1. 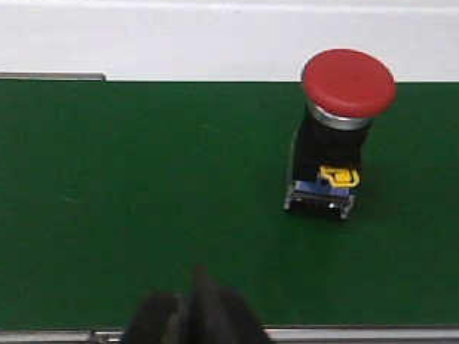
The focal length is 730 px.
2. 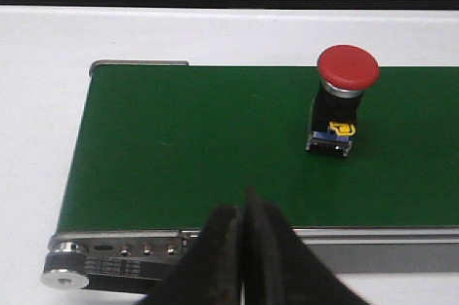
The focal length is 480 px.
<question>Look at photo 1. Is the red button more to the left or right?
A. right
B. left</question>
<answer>A</answer>
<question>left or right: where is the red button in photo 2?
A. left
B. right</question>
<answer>B</answer>
